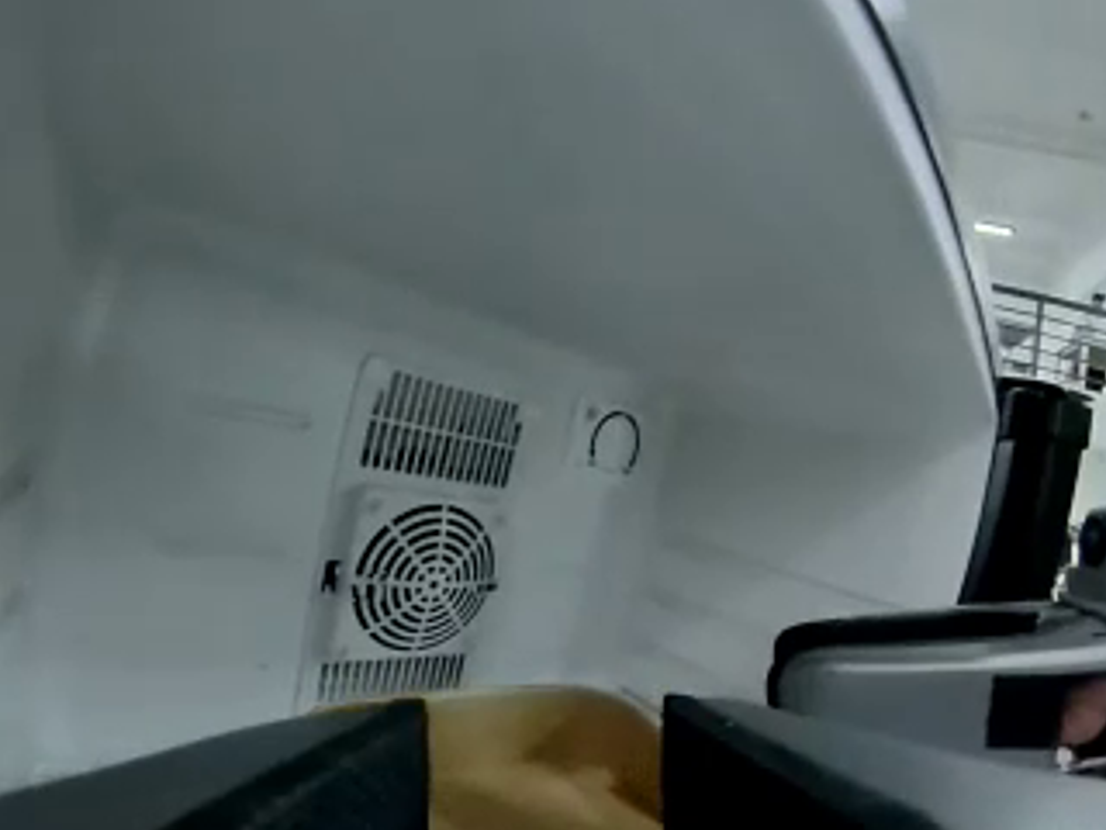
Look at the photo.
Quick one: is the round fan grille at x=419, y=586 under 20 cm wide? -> yes
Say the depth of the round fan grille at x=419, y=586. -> It's roughly 0.252 m from the lens.
